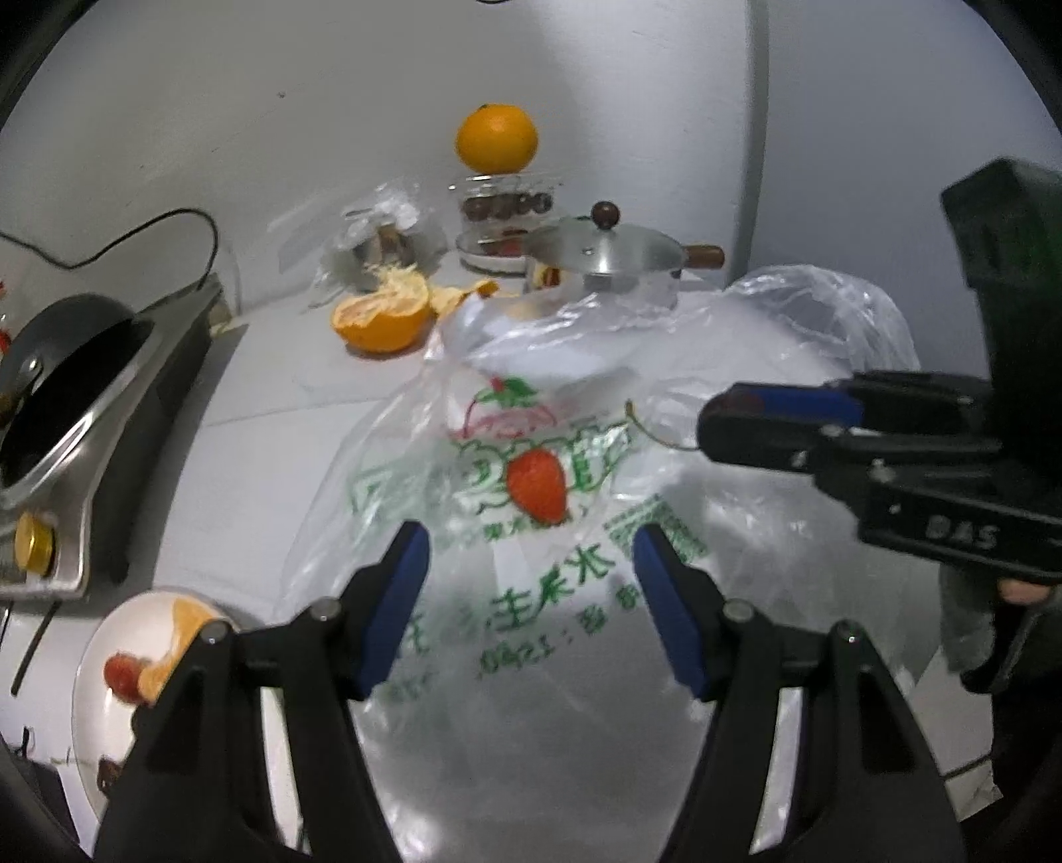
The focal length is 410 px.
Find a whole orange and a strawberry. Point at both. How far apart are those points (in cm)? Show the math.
Whole orange: at (496, 138), depth ~ 35.7 cm
Strawberry: at (536, 485), depth ~ 20.9 cm
Gap across the image ~ 34.5 cm
Depth gap = 35.7 - 20.9 = 14.8 cm
Total distance = sqrt(gap across the image**2 + depth gap**2) = sqrt(34.5**2 + 14.8**2) = 37.5 cm
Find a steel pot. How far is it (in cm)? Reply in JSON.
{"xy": [605, 259], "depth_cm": 33.9}
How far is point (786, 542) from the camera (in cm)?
19.1
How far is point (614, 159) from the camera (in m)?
0.558
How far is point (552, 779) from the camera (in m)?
0.119
